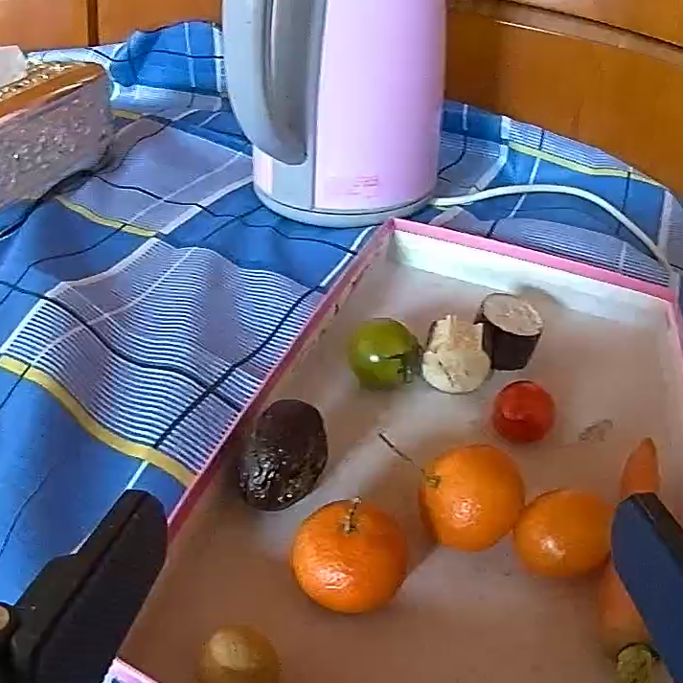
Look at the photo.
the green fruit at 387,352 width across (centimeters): 3.2
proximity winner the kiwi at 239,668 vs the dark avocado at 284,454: kiwi
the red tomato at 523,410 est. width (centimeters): 3.0
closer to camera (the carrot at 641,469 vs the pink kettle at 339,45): carrot
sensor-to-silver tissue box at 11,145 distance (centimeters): 35.8
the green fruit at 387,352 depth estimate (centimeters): 26.1
